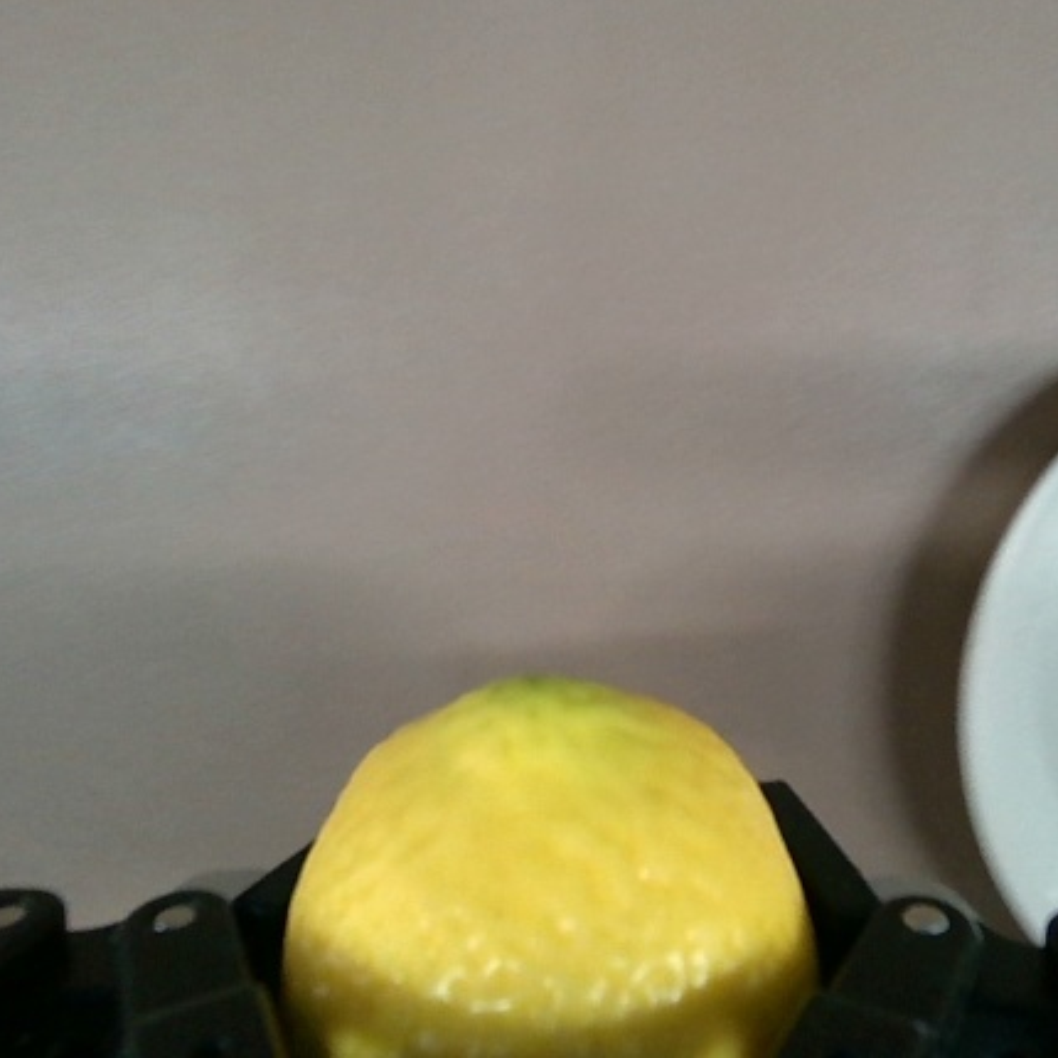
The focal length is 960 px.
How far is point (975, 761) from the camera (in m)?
0.239
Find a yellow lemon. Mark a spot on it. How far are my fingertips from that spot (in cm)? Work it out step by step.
Where the fingertips would meet: pixel (592, 838), depth ≈ 16.4 cm
Yellow lemon: pixel (549, 872), depth ≈ 10.1 cm
Forward = object depth - fingertip depth = 10.1 - 16.4 = -6.3 cm
Right of the fingertips ≈ -0.1 cm
Down from the fingertips ≈ -2.0 cm
Total distance = √(forward² + right² + down²) = √((-6.3)² + (-0.1)² + (-2.0)²) = 6.6 cm
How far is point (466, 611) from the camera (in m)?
0.249
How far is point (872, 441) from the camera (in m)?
0.254
